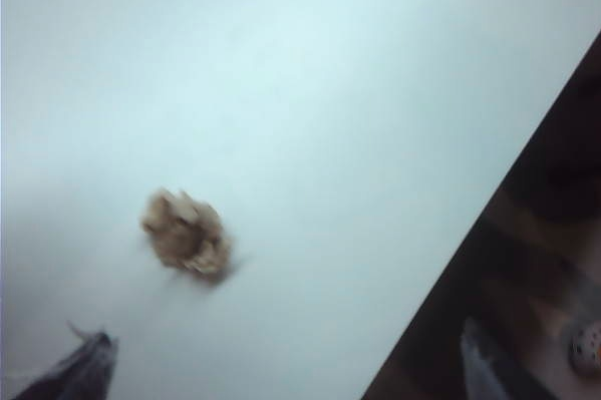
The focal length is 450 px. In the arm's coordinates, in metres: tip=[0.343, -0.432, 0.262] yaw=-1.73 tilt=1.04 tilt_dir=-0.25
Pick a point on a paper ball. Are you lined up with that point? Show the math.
Paper ball: at (187, 235)
Going straight down, the gripper lands at: (249, 396)
Offset right in the picture ≈ -0.051 m
Offset up in the picture ≈ 0.088 m
Picture right, in the arm's axes = (cos(yaw), sin(yaw)) = (cos(-1.73), sin(-1.73)) = (-0.159, -0.987)
Picture up, in the arm's axes = (-sin(yaw), cos(yaw)) = (0.987, -0.159)
Move = offset right · picture right + offset up · picture up = -0.051 · (-0.159, -0.987) + 0.088 · (0.987, -0.159) = (0.095, 0.036) m
Goal = tip + move = (0.343, -0.432) + (0.095, 0.036) = (0.438, -0.396) m
Distance to move = √(0.095² + 0.036²) = 0.102 m
Lined up (within 0.02 m)? 0.102 ≥ 0.02, so no
